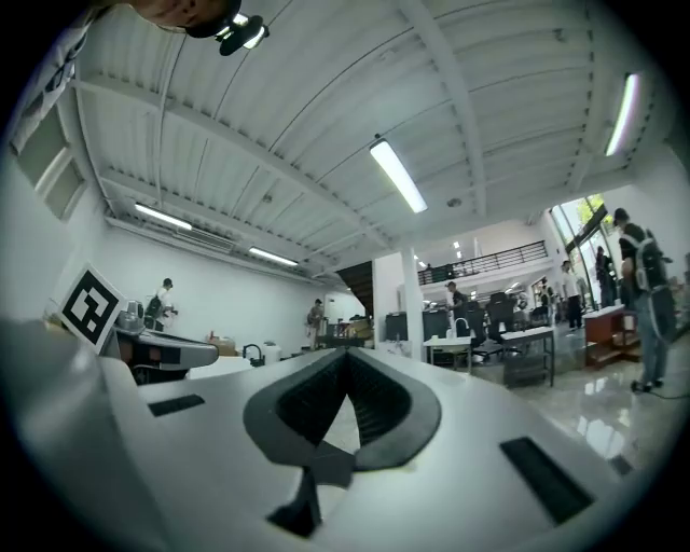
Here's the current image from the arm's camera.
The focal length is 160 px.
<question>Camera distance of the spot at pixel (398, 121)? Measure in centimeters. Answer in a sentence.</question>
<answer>From the lens, the spot at pixel (398, 121) is about 134.6 centimeters away.</answer>
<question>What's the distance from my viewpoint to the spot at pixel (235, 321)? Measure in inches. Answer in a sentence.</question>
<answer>The spot at pixel (235, 321) has a depth from the camera of 160.7 inches.</answer>
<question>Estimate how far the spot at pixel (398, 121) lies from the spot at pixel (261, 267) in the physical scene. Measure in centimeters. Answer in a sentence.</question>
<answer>The spot at pixel (398, 121) lies at a distance from the spot at pixel (261, 267) of about 497.4 centimeters.</answer>
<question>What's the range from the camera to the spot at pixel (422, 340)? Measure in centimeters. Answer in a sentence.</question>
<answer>From the lens, the spot at pixel (422, 340) is about 293.3 centimeters away.</answer>
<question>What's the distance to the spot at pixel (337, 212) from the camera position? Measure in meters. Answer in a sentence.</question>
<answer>The distance between the lens and the spot at pixel (337, 212) is 2.601 meters.</answer>
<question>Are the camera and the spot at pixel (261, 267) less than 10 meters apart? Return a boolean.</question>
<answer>True</answer>
